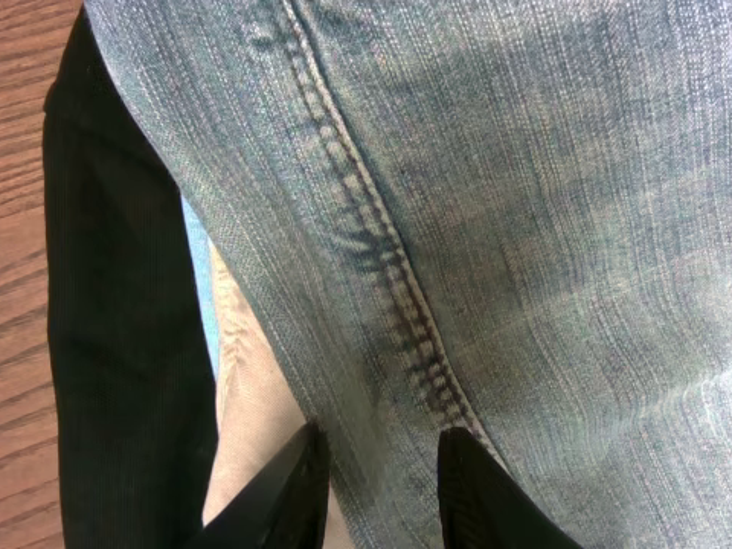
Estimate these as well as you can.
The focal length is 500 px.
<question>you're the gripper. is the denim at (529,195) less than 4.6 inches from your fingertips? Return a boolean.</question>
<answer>true</answer>
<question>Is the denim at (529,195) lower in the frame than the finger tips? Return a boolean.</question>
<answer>false</answer>
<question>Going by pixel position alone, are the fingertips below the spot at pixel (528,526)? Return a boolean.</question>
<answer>false</answer>
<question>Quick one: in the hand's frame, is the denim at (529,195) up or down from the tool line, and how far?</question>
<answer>0.044 meters up</answer>
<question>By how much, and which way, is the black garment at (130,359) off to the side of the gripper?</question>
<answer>0.078 meters left</answer>
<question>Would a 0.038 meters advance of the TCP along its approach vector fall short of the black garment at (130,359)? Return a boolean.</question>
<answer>true</answer>
